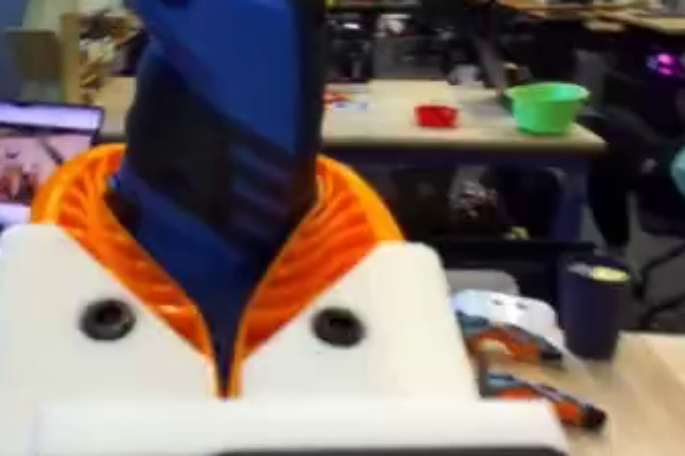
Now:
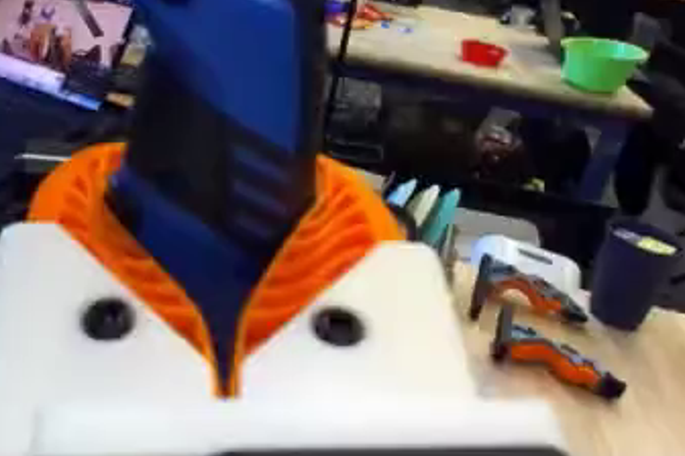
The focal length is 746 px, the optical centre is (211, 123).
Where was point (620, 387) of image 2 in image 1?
[602, 416]
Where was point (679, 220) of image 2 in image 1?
[664, 243]
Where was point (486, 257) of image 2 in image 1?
[460, 312]
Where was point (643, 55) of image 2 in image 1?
[584, 93]
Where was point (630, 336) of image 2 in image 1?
[606, 365]
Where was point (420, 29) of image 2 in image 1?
[375, 103]
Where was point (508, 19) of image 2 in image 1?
[455, 79]
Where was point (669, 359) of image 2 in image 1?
[645, 380]
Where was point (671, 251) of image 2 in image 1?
[622, 276]
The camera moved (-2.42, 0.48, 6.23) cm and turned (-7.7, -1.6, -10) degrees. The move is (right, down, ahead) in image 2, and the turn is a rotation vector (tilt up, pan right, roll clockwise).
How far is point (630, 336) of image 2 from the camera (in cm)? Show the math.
Match in image 1: (606, 365)
Lens distortion: small
Corrected for the turn = (606, 365) rotated by (7.7, 1.6, 10) degrees = (578, 325)
Parallax in x = 578 - 630 = -52 px
Pixels from centre = 578 - 211 = 367 px
Depth = (focal length * move right - pixels from centre * move ahead) / parallax = (746 * (-2.42) - 367 * 6.23) / (-52) = (-1805.32 - 2286.41) / (-52) = -4091.73 / (-52) = 78.7 cm
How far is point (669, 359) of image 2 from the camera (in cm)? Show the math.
Match in image 1: (645, 380)
Lens distortion: small
Corrected for the turn = (645, 380) rotated by (7.7, 1.6, 10) degrees = (612, 346)
Parallax in x = 612 - 669 = -57 px
Pixels from centre = 612 - 211 = 401 px
Depth = (focal length * move right - pixels from centre * move ahead) / parallax = (746 * (-2.42) - 401 * 6.23) / (-57) = (-1805.32 - 2498.23) / (-57) = -4303.55 / (-57) = 75.5 cm
